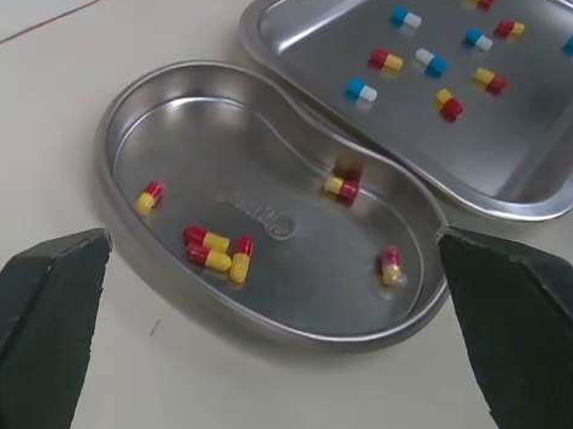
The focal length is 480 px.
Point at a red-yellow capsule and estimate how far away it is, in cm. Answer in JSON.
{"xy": [240, 261], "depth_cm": 21.0}
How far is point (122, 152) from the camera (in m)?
0.237
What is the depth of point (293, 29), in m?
0.319
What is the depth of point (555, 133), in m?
0.292
